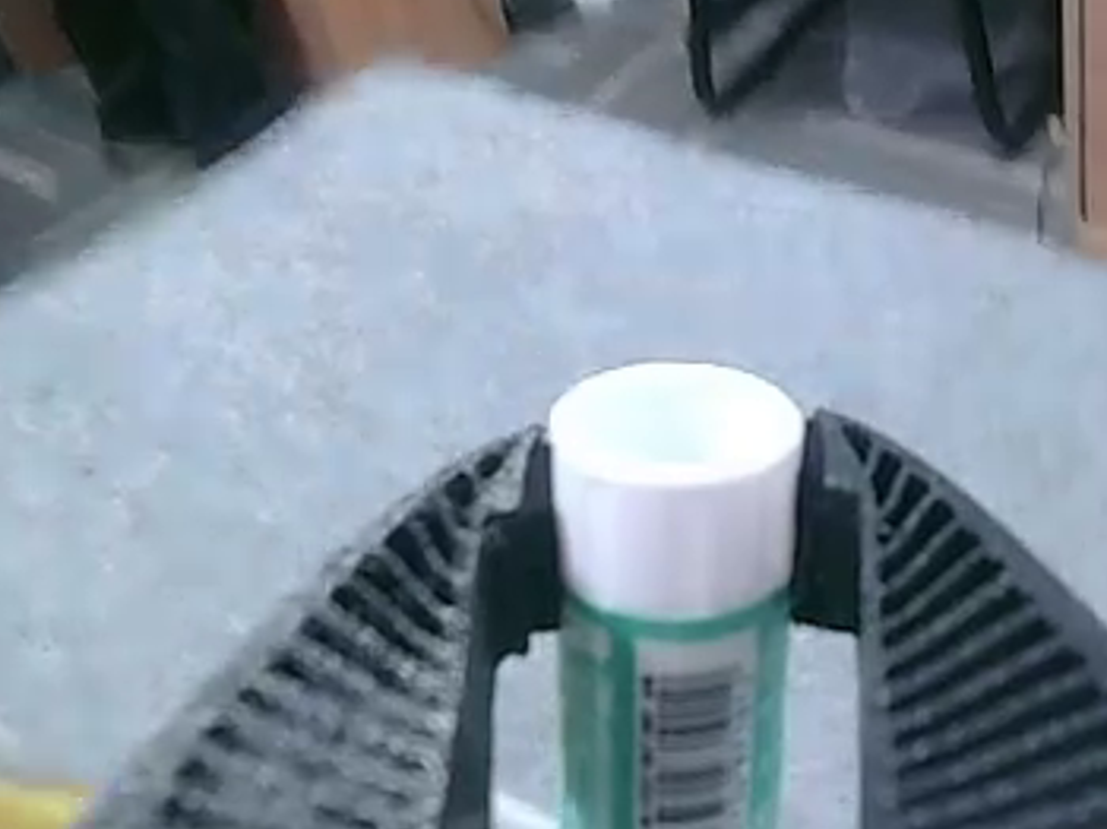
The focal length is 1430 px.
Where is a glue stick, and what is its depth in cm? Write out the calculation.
Location: (691, 555)
Opposite edges: (561, 681), (782, 681)
Size in the image = 782 − 561 = 221 px
Actual size ≈ 1.9 cm
Distance = focal length × actual size ÷ size in the image = 1430 × 1.9 ÷ 221 = 12.3 cm
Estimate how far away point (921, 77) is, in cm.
199.7
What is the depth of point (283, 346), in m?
0.565
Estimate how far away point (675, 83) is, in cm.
210.8
